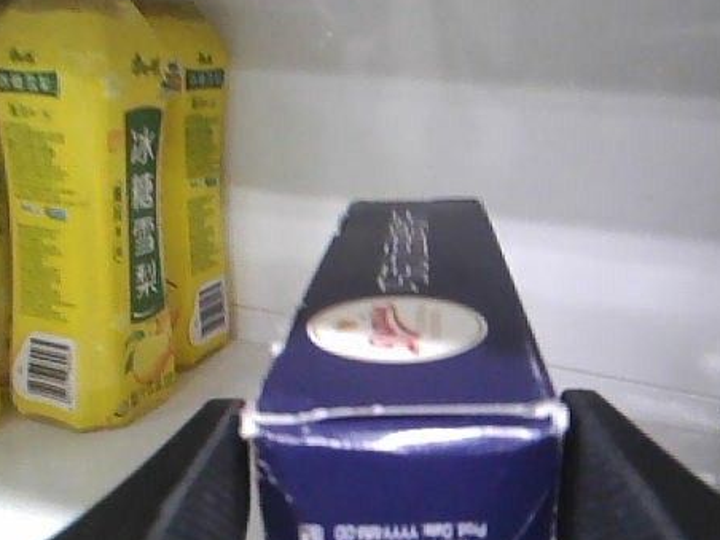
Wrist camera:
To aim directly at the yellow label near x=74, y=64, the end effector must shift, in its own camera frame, up.
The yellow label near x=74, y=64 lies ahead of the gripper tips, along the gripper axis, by 207 mm.
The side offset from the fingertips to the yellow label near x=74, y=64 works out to 121 mm to the left.
